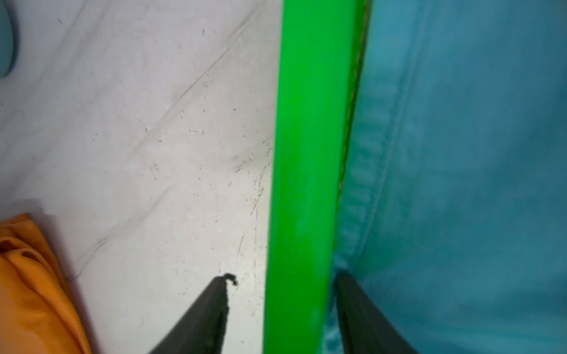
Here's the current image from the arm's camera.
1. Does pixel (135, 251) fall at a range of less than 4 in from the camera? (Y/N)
N
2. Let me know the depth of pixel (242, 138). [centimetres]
15.7
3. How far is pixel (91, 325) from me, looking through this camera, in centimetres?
23.5
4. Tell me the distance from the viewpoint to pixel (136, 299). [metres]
0.210
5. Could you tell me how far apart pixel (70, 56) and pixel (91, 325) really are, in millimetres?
278
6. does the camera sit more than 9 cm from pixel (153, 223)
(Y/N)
Y
